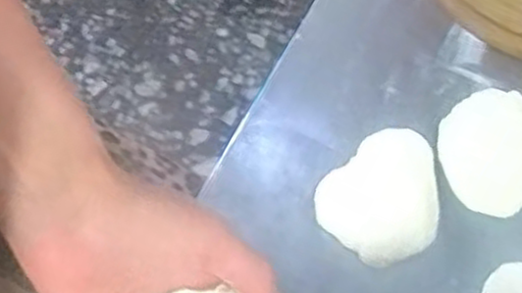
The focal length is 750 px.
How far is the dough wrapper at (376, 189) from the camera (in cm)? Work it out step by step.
Endpoints: (380, 130), (380, 266)
Real size ≈ 8.5 cm
Size in pixels = 266 - 130 = 136 px
Distance = focal length · real size / size in pixels = 750 · 8.5 / 136 = 46.9 cm
